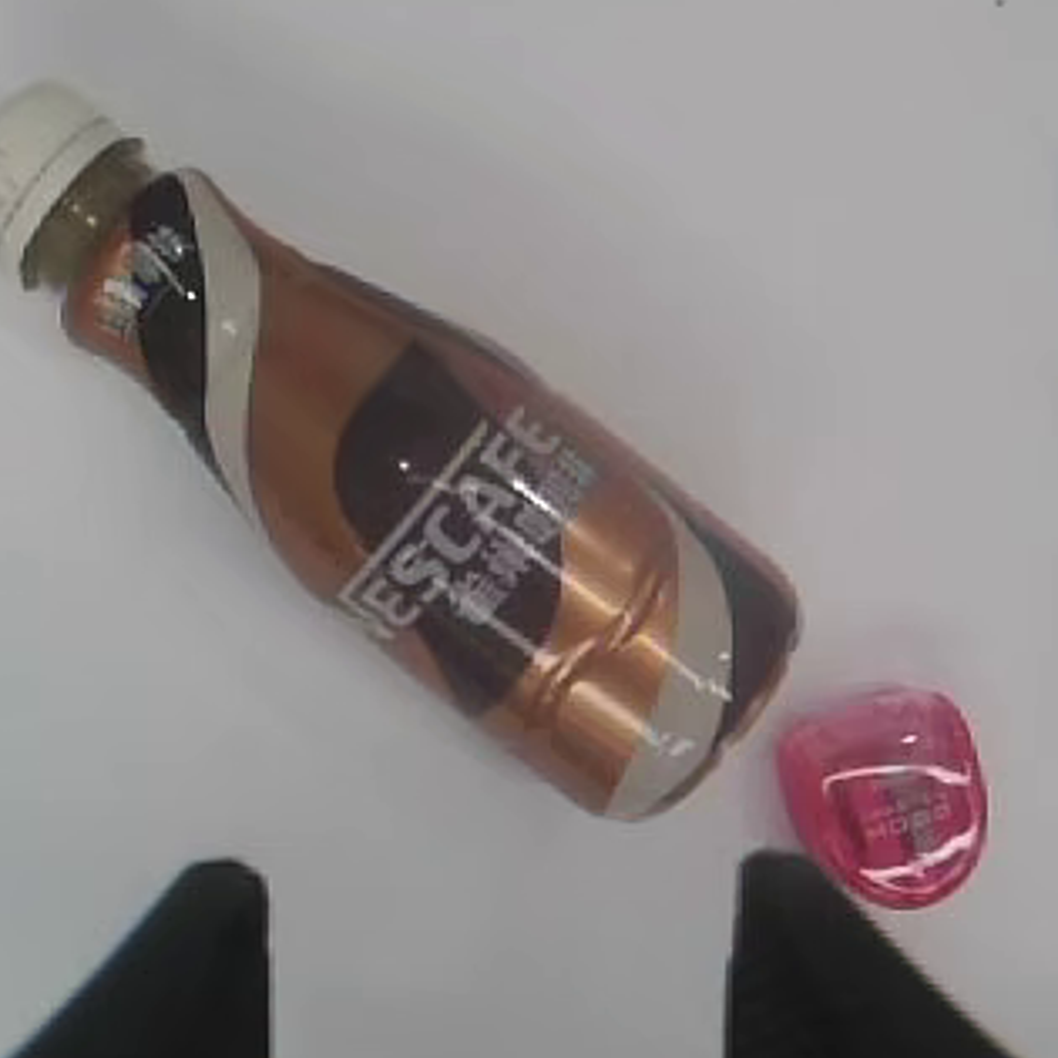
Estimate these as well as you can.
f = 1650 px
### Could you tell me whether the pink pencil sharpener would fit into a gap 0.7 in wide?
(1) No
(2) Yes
(1) No

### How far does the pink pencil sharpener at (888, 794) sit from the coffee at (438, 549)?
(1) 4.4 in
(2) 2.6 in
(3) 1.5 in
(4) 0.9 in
(1) 4.4 in

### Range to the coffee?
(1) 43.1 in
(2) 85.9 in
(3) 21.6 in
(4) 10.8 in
(4) 10.8 in

